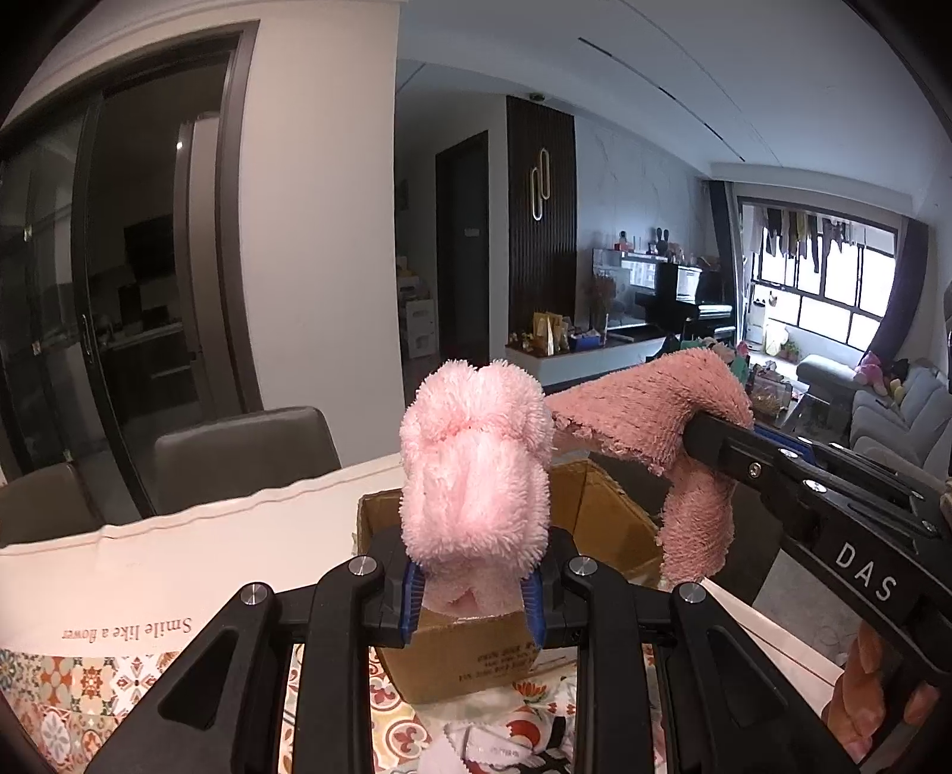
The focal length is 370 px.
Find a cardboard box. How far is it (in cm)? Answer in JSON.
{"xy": [451, 657], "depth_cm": 20.9}
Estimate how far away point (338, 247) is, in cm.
117.4
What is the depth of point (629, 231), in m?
2.896
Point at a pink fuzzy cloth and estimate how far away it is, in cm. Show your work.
Location: (474, 431)
Opposite edges: (403, 488), (548, 488)
Span in pixels = 548 - 403 = 145 px
Actual span ~ 3.5 cm
Depth = focal length * actual span / span in pixels = 370 * 3.5 / 145 = 8.9 cm
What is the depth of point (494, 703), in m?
0.249
